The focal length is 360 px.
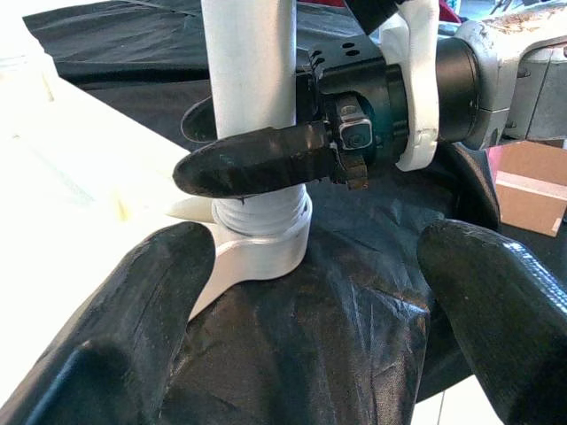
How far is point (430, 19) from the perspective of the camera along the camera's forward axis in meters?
0.116

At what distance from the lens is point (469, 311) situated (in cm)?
7.7

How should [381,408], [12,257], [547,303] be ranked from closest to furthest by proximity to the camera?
[547,303], [381,408], [12,257]

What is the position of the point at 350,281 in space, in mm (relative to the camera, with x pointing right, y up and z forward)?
(36, -38, 202)

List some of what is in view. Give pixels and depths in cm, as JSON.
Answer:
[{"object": "table leg", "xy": [250, 106], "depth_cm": 14.0}]

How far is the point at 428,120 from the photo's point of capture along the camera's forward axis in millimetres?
131

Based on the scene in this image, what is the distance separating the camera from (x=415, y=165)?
0.147 metres

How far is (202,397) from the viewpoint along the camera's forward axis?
15.7cm

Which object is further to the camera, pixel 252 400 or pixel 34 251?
pixel 34 251

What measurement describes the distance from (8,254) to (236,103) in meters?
0.166

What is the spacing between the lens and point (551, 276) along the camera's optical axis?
0.067m

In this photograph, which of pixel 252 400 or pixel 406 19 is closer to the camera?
pixel 406 19

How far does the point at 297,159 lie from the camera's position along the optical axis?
131 mm

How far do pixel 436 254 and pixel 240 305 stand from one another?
12.4 centimetres

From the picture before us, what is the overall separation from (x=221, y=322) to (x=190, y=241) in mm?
109

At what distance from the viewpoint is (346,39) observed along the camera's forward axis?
5.71 inches

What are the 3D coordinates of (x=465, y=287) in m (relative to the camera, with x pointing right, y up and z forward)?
(0.039, -0.016, 0.078)

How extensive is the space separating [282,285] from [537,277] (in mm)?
146
